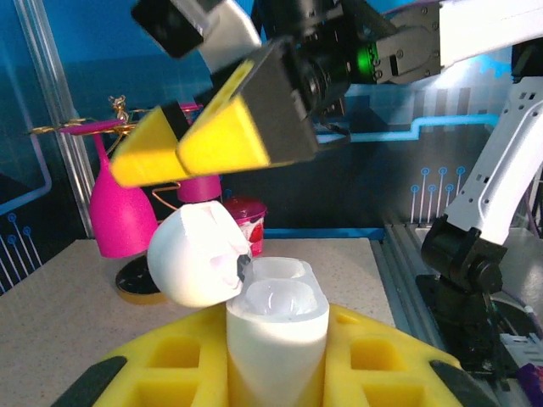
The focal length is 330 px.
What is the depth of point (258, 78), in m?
0.150
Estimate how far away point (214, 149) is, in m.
0.150
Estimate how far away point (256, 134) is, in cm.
14.8
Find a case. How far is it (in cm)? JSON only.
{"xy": [277, 326], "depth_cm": 5.8}
